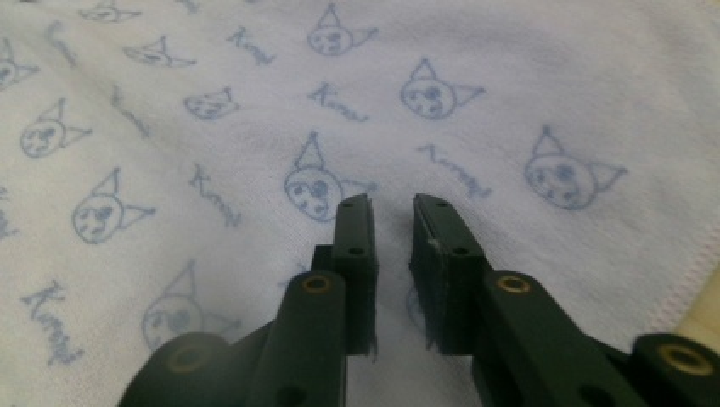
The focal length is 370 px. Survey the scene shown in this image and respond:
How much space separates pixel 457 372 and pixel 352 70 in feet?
0.40

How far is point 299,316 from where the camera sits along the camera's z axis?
62 millimetres

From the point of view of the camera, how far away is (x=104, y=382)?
92 millimetres

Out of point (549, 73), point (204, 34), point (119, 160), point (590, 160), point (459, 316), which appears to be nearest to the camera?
point (459, 316)

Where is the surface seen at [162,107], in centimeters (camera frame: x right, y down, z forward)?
(-8.7, -4.2, 16.1)

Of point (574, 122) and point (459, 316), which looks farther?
point (574, 122)

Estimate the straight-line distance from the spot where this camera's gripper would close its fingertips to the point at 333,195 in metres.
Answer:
0.02

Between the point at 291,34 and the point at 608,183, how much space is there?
141mm

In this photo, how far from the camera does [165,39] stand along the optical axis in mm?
183

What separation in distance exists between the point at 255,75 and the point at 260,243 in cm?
9.1

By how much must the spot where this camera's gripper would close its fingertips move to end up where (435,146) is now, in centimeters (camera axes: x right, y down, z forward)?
(1.7, -2.6, 1.2)

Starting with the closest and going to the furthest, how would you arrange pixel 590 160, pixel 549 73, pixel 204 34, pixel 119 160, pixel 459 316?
pixel 459 316 → pixel 590 160 → pixel 549 73 → pixel 119 160 → pixel 204 34

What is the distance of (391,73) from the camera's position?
149mm

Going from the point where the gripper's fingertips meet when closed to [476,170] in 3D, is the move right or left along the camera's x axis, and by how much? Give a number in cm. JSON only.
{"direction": "right", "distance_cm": 2.8}

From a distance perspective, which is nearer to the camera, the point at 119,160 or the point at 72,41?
the point at 119,160

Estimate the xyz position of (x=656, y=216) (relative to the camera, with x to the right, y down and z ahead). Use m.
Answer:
(0.078, 0.003, 0.096)

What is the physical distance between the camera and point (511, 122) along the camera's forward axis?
0.12 meters

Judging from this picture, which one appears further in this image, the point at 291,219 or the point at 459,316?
the point at 291,219

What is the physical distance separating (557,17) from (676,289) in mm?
110

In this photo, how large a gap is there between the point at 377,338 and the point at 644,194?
0.265ft

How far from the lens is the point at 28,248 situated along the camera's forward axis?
5.10 inches

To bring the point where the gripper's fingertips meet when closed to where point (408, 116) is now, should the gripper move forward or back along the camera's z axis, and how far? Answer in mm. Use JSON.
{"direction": "forward", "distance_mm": 23}

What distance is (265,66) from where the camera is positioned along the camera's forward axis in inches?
6.56

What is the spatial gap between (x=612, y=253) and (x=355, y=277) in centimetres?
6.9

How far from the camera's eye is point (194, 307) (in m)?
0.10

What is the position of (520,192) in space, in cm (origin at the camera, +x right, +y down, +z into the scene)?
(4.8, -0.3, 11.1)

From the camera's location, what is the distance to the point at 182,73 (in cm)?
17.0
